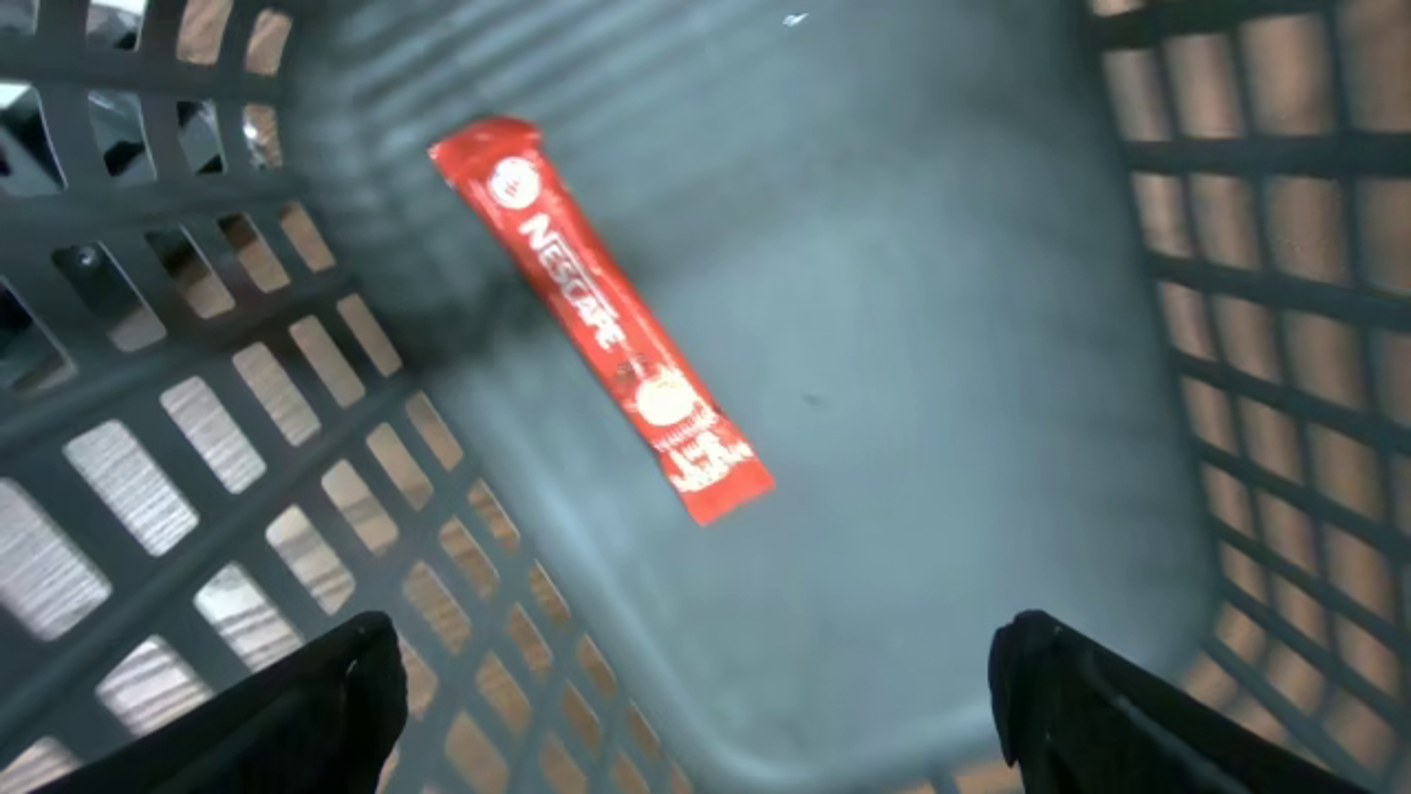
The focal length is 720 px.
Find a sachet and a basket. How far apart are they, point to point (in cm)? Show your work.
Sachet: pixel (600, 316), depth ≈ 23.9 cm
Basket: pixel (179, 442), depth ≈ 14.5 cm
Offset across the image ≈ 8.1 cm
Depth offset = 23.9 - 14.5 = 9.4 cm
Distance = sqrt(offset across the image^2 + depth offset^2) = sqrt(8.1^2 + 9.4^2) = 12.4 cm
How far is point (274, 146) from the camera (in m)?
0.204
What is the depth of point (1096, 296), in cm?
23.7
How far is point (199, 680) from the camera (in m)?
0.131
